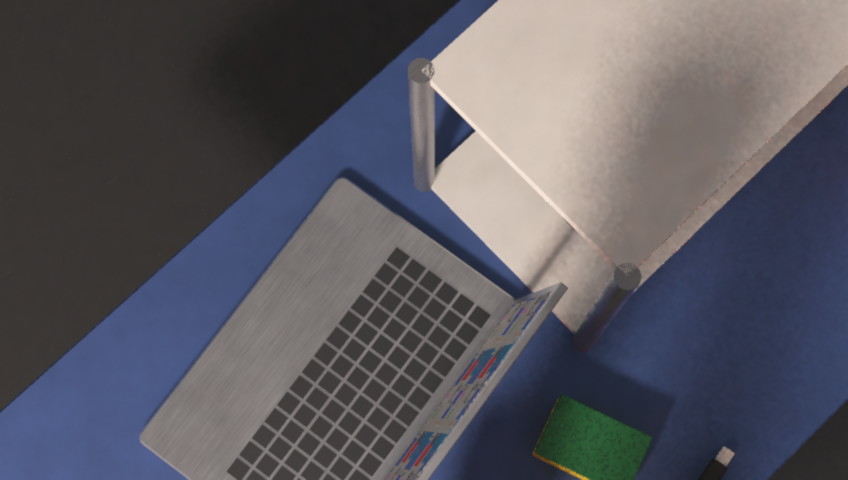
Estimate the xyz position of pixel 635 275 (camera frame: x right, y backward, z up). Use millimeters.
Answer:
(153, -1062, -26)

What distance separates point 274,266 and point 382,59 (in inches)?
30.77

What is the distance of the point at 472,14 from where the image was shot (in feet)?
4.780

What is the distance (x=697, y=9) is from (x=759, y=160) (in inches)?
13.41

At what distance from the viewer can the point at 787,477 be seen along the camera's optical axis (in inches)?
78.11

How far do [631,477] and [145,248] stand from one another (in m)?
0.959

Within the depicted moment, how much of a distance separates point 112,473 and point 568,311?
1.484 ft

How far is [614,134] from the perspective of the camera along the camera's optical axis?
1084 mm

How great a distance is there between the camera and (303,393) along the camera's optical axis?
1365 mm

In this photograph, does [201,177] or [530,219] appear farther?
[201,177]

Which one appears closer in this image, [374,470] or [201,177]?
[374,470]

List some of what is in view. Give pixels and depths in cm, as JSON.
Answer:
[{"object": "sponge", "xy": [590, 443], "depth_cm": 132.6}]

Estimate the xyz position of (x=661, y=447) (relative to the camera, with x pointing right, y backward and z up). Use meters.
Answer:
(0.221, -1.365, -0.193)

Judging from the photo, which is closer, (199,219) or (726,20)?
(726,20)

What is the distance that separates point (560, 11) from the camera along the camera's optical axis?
1.105m

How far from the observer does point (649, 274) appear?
1386 mm

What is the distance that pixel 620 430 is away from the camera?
1.329m

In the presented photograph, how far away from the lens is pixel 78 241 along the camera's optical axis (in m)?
2.061
